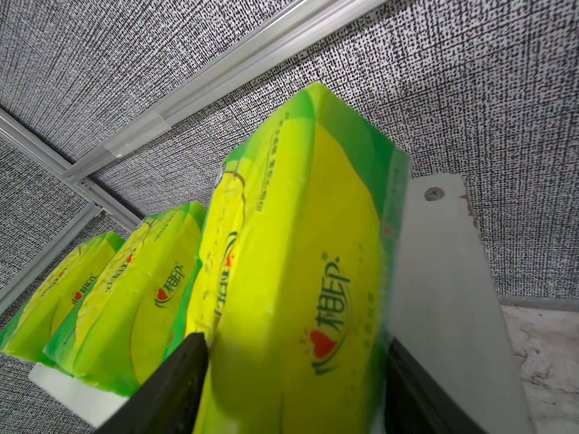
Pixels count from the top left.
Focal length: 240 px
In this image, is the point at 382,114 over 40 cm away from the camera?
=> no
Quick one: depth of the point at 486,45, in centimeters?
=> I'd say 20.0 cm.
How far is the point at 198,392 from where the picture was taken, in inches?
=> I'd say 3.1 in.
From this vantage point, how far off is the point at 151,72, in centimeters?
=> 33.9 cm from the camera.
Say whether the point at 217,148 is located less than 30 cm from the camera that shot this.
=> no
